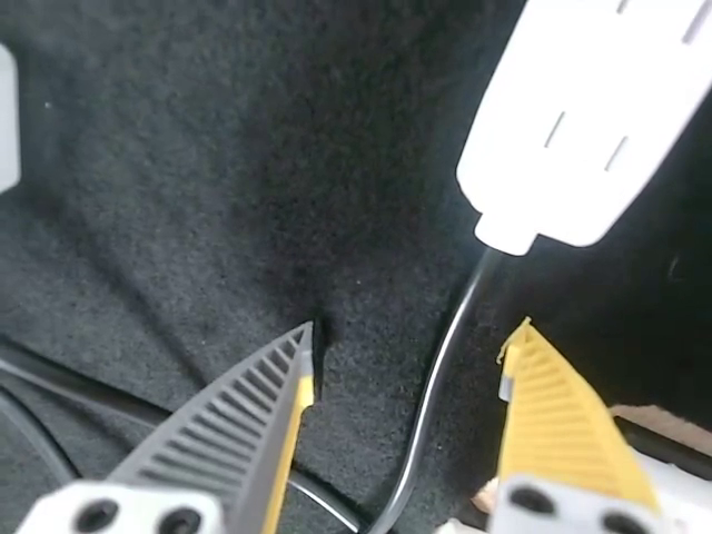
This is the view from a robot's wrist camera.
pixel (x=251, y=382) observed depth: 10.1 cm
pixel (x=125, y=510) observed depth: 6.7 cm
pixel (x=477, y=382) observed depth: 13.3 cm
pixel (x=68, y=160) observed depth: 11.1 cm
